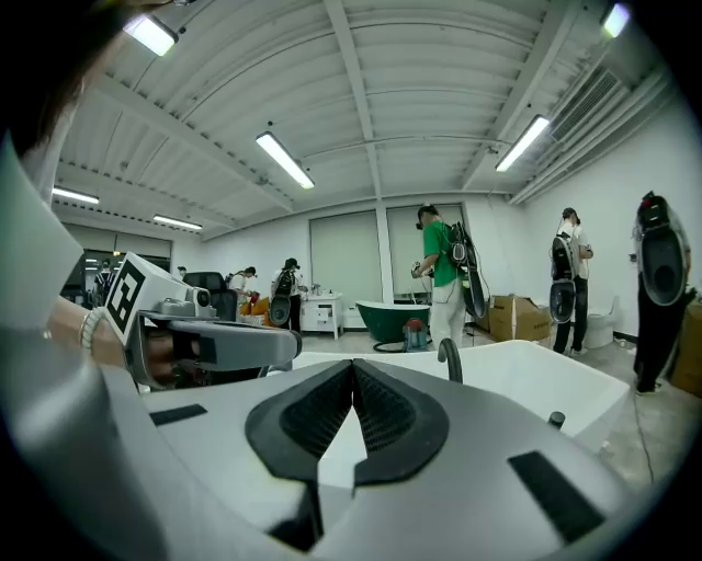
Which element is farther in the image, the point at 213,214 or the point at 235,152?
the point at 213,214

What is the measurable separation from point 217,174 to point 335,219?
2.490 metres

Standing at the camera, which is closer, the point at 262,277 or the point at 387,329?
the point at 387,329

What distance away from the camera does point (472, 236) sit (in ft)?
9.587

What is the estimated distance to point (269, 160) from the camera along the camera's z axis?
205.1cm

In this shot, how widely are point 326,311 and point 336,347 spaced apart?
728 millimetres

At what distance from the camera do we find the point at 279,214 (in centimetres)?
360.0

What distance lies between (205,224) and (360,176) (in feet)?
14.701

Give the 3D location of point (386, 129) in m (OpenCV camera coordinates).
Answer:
(0.429, -1.955, 1.708)

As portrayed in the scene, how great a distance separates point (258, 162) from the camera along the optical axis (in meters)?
2.047

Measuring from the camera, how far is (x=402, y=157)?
2.247 meters

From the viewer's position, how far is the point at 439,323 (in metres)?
1.362

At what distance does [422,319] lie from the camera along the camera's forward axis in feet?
8.393

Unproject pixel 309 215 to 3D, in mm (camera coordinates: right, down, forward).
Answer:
(-1029, -1513, 3693)

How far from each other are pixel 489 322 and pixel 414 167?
2954 mm

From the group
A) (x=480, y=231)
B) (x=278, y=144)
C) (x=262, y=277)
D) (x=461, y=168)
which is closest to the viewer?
(x=278, y=144)

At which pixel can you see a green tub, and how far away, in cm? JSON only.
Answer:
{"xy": [389, 321], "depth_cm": 258.9}

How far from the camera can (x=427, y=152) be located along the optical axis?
82.49 inches
